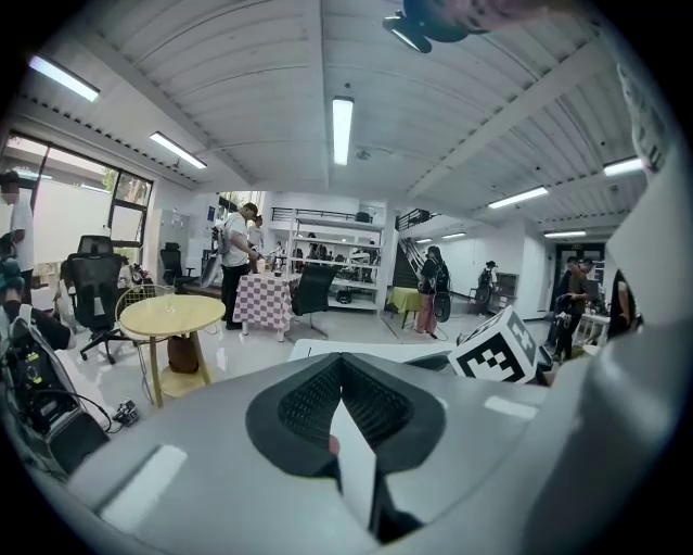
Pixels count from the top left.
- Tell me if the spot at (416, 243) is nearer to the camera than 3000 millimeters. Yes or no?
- No
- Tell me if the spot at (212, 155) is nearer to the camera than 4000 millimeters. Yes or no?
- Yes
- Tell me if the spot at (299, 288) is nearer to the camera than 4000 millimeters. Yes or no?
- Yes
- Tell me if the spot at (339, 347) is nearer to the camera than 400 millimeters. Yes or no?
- No
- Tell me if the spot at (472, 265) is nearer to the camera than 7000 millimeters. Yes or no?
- Yes
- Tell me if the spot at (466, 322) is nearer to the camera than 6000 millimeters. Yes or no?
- Yes
